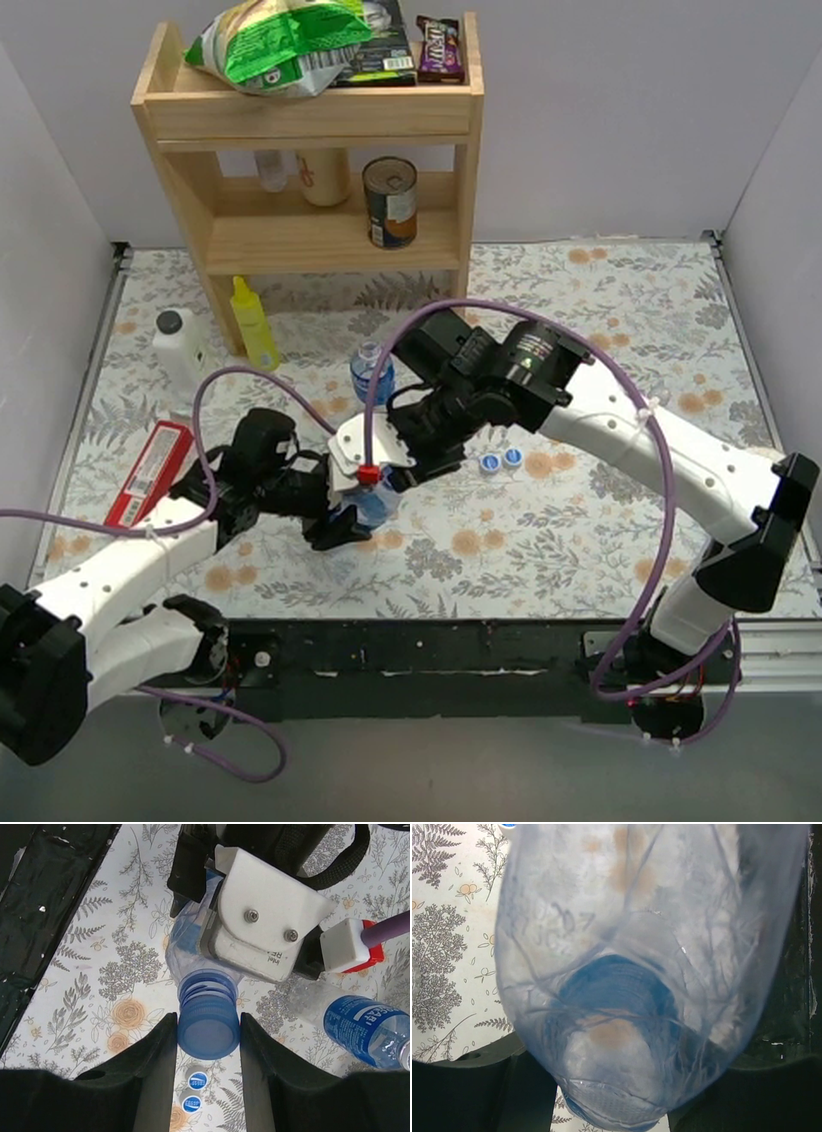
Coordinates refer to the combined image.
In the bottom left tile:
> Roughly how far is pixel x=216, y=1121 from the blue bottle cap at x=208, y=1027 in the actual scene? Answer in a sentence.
It comes to 0.367 meters.
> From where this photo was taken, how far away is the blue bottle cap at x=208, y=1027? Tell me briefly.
About 0.135 meters from the camera.
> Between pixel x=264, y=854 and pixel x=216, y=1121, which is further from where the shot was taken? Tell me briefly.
Probably pixel x=216, y=1121.
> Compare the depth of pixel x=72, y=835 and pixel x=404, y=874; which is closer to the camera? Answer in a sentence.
Pixel x=72, y=835 is in front.
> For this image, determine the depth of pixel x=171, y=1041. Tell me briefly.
About 0.119 meters from the camera.
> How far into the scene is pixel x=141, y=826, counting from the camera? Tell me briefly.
Maybe 0.334 meters.
